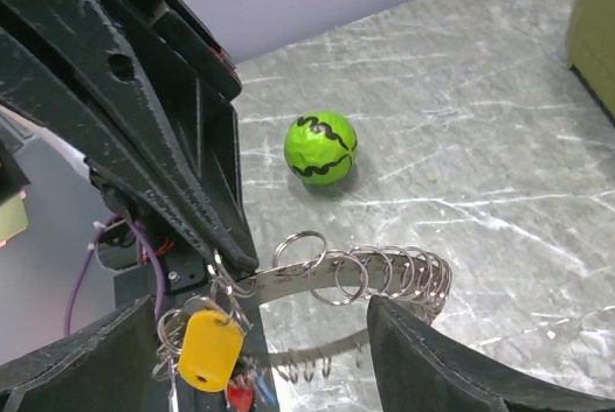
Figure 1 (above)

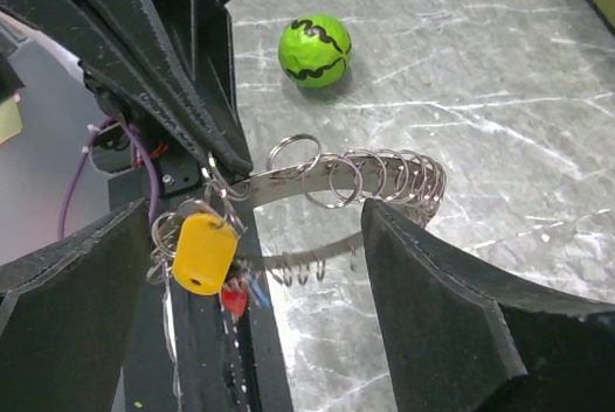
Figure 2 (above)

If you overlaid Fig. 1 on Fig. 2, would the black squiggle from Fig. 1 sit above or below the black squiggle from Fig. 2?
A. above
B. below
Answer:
B
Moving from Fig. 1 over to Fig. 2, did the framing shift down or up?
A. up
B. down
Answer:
B
